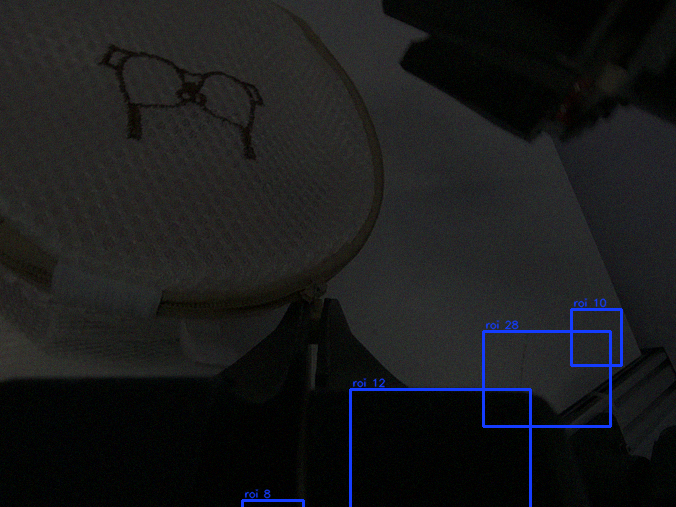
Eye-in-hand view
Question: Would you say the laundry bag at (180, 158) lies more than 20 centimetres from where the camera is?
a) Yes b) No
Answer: b) No

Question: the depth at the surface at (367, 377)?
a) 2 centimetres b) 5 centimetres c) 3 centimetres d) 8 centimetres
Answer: d) 8 centimetres

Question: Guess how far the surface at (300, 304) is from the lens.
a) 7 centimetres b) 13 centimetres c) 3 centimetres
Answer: b) 13 centimetres

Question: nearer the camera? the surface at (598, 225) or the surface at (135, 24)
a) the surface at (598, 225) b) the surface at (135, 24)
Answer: b) the surface at (135, 24)

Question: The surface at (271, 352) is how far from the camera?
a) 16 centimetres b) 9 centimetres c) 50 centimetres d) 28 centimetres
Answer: b) 9 centimetres

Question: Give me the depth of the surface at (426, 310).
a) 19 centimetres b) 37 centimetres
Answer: b) 37 centimetres

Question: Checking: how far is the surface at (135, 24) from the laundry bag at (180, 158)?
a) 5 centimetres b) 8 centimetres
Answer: a) 5 centimetres

